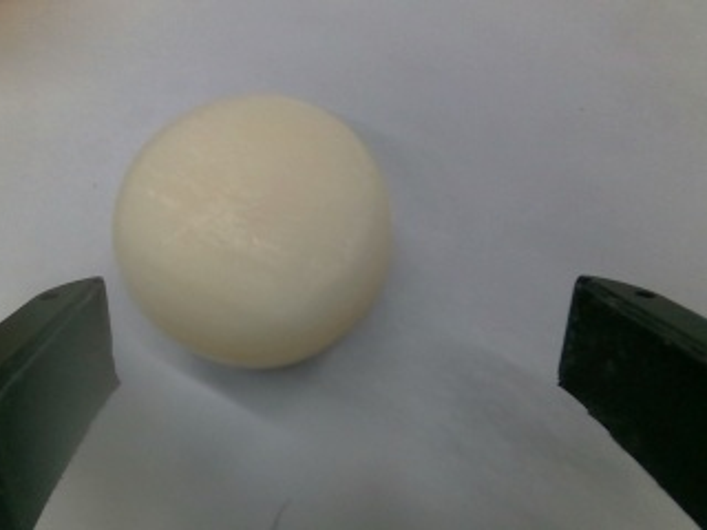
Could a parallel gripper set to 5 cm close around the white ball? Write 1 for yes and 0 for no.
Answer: 0
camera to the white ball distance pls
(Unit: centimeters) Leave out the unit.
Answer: 10.7
